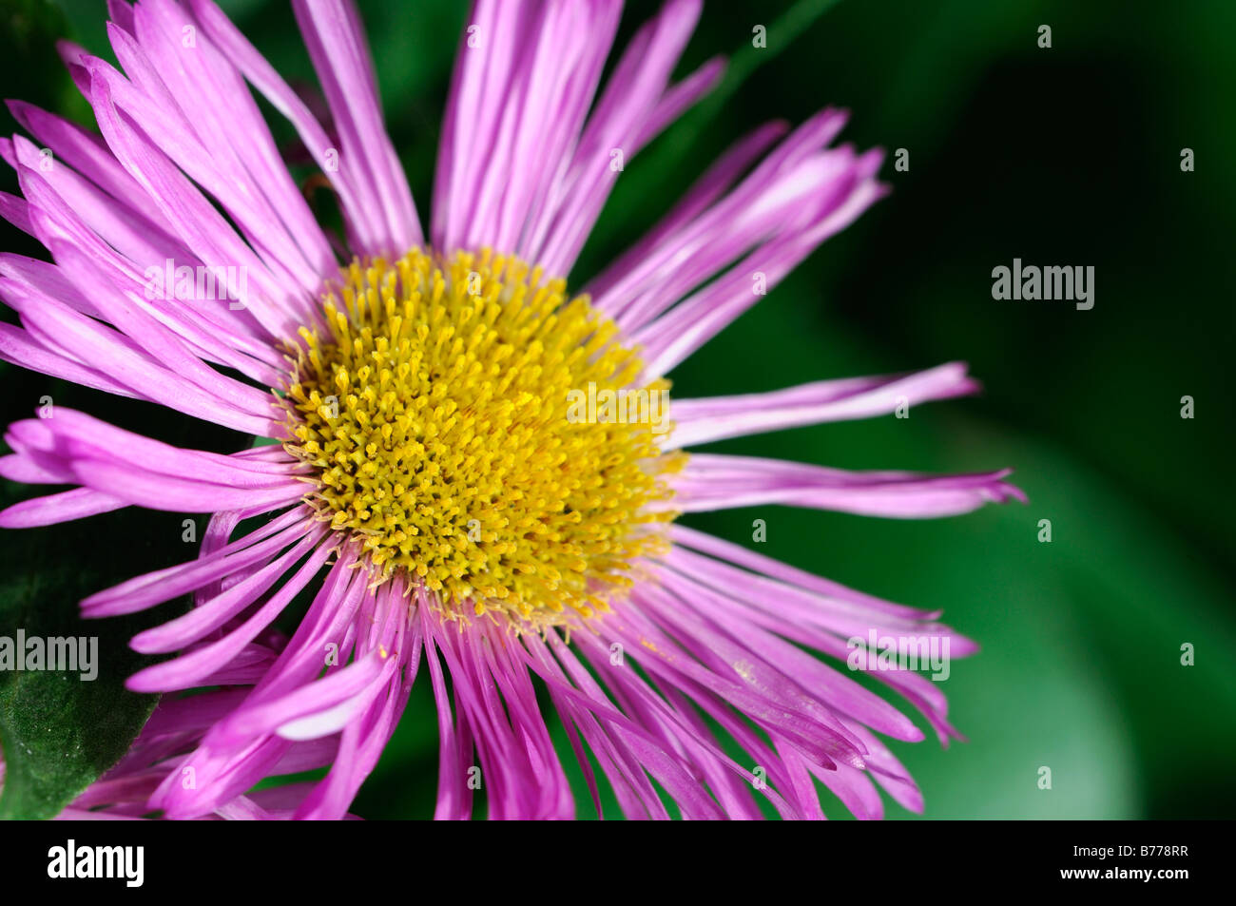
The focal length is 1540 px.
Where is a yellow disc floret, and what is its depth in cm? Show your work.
Location: (480, 435)
Edges: (324, 305), (631, 561)
Size in the image = sqrt((631 - 324)^2 + (561 - 305)^2) = 400 px
Actual size ≈ 1.4 cm
Depth = focal length * actual size / size in the image = 1540 * 1.4 / 400 = 5.4 cm
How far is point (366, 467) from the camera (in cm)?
5.1
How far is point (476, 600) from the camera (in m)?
0.052
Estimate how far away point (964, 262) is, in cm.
7.1
